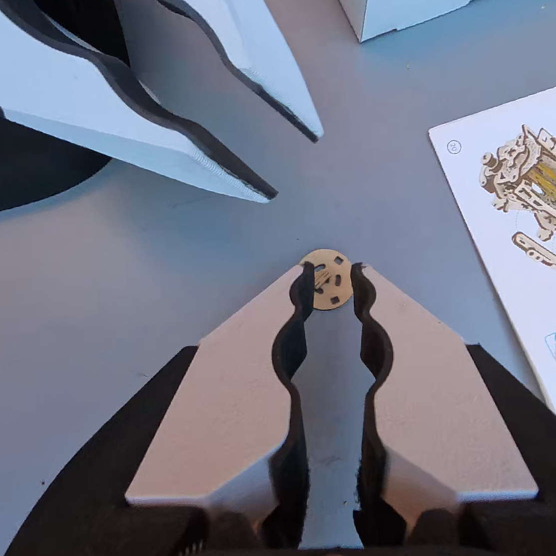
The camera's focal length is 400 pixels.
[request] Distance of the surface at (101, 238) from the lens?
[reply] About 0.184 meters
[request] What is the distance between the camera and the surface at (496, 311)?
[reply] About 0.161 meters
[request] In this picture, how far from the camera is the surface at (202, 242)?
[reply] About 0.179 meters
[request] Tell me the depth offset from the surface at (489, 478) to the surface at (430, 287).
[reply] About 0.107 meters
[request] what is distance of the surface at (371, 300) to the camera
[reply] About 0.110 meters
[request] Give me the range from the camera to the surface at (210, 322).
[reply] About 0.173 meters
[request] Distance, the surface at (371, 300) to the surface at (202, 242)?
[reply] About 0.092 meters
